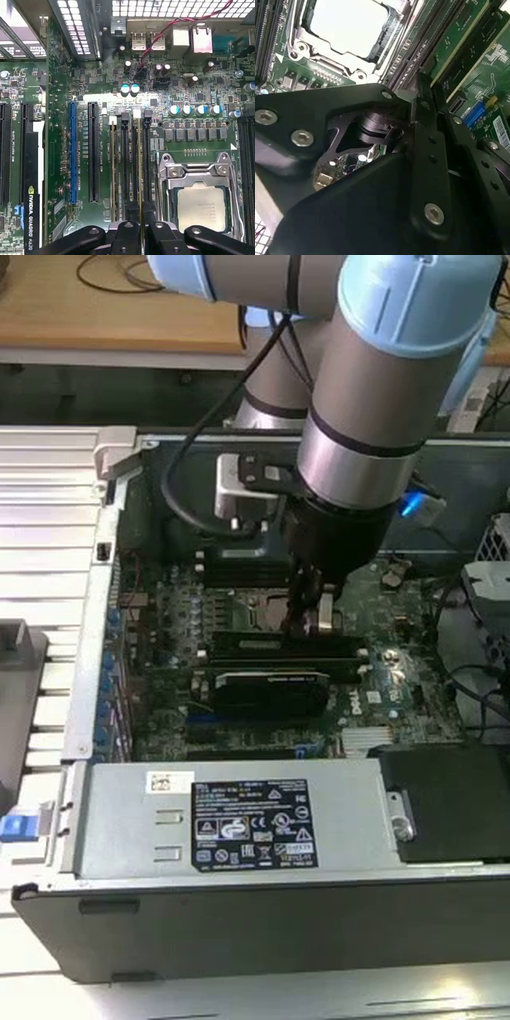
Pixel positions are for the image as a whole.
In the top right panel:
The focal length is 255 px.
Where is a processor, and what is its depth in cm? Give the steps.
Pixel: (348, 16)
Edge pixels: (316, 4), (377, 38)
Apparent span = sqrt((377 - 316)^2 + (38 - 4)^2) = 70 px
Actual span: about 4.4 cm
Distance = focal length * actual span / apparent span = 255 * 4.4 / 70 = 16.0 cm
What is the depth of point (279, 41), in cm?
18.4
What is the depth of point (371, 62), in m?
0.181
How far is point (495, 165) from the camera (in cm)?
11.0
